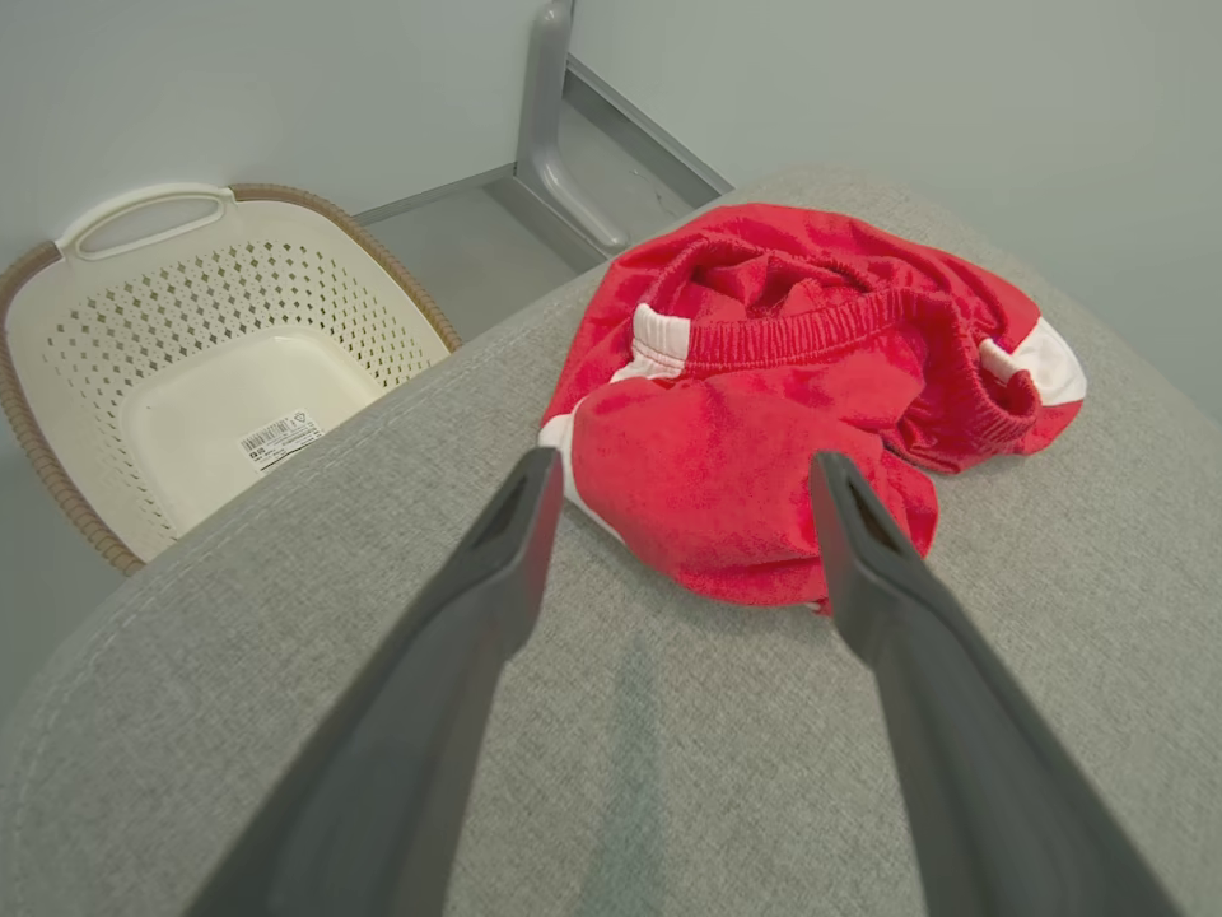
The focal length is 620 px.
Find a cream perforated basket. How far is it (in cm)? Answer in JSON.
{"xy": [233, 301], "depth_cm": 54.0}
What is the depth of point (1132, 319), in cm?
59.6
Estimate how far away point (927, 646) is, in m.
0.070
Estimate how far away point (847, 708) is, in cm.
18.9
